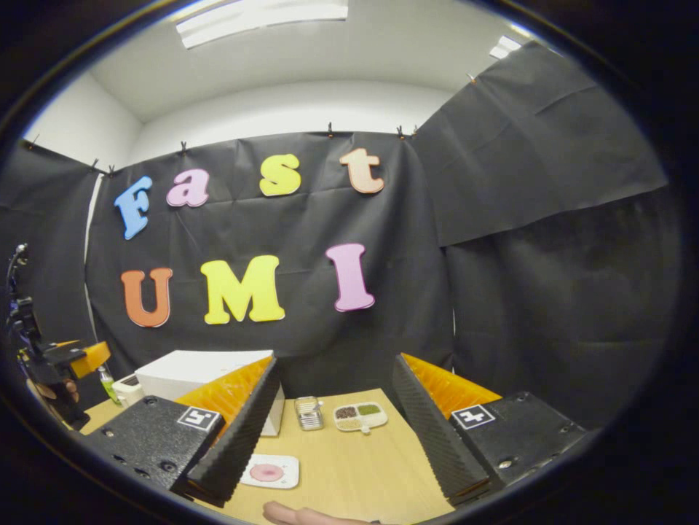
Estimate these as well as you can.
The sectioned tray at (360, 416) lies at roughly 59.3 centimeters from the camera.
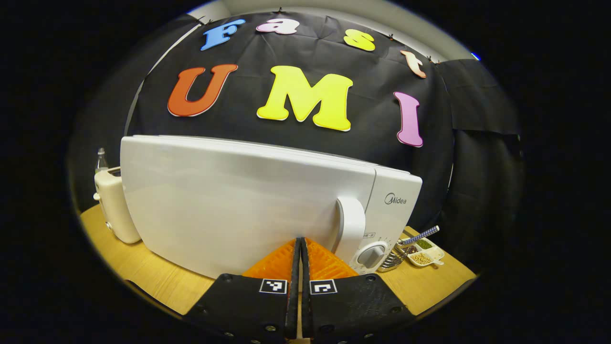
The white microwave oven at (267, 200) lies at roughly 11.8 centimeters from the camera.
